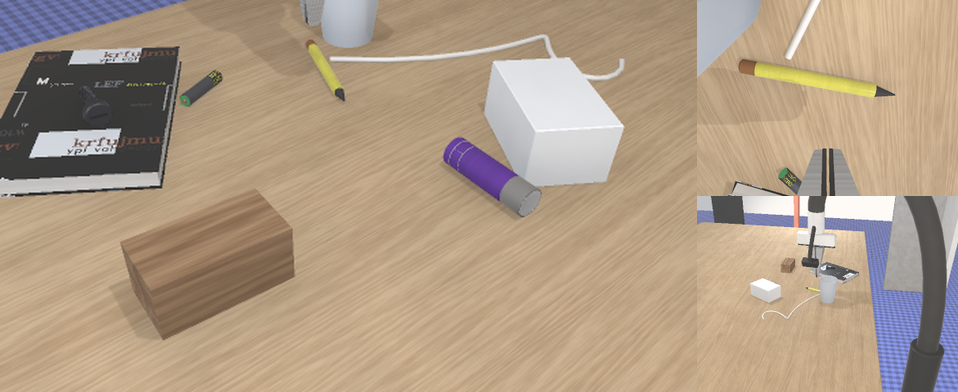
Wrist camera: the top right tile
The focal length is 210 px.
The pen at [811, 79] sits 12.7 centimetres from the camera.
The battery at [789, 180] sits 17.0 centimetres from the camera.
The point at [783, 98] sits 14.4 centimetres from the camera.
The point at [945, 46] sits 12.5 centimetres from the camera.
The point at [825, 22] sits 11.9 centimetres from the camera.
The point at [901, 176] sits 17.8 centimetres from the camera.
